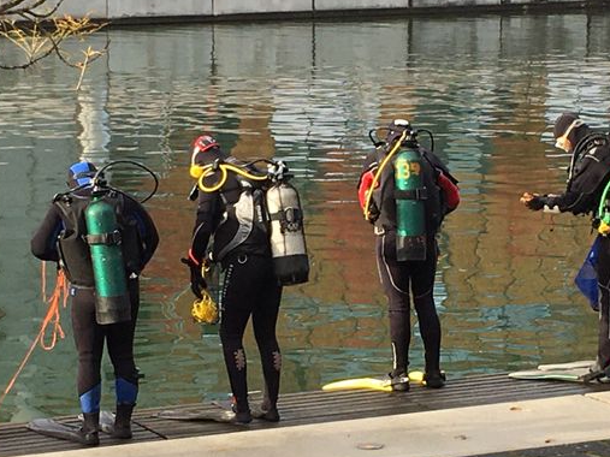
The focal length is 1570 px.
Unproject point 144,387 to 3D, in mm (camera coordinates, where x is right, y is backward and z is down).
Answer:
(-1283, -12612, 1278)

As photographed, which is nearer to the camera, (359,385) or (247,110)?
(359,385)

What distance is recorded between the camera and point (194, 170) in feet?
32.6

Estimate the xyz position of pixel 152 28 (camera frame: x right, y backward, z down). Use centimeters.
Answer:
(-489, -5034, -641)

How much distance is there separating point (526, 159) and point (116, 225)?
15.8 metres

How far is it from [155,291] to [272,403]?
6357 millimetres

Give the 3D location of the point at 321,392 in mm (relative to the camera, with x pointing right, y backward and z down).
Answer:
(117, -10969, 1144)

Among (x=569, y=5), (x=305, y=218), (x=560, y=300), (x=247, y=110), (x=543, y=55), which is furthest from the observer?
(x=569, y=5)

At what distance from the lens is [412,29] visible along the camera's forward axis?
163 feet

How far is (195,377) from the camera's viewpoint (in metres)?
12.9

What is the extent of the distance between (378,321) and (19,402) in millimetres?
3913

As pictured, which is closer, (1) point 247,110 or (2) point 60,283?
(2) point 60,283

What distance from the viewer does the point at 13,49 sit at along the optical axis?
4203cm

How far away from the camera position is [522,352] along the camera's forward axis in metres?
13.7

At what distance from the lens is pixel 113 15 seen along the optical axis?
167 ft

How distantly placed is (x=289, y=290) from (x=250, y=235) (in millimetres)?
6446

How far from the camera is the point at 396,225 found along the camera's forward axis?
10.6m

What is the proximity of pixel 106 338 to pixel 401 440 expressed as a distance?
2013 millimetres

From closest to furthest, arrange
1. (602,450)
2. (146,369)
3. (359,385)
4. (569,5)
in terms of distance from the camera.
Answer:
(602,450) → (359,385) → (146,369) → (569,5)

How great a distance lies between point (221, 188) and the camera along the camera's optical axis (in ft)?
32.3

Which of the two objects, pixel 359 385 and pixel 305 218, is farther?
pixel 305 218

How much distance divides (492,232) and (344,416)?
9221 millimetres

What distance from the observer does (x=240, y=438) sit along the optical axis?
30.7 ft
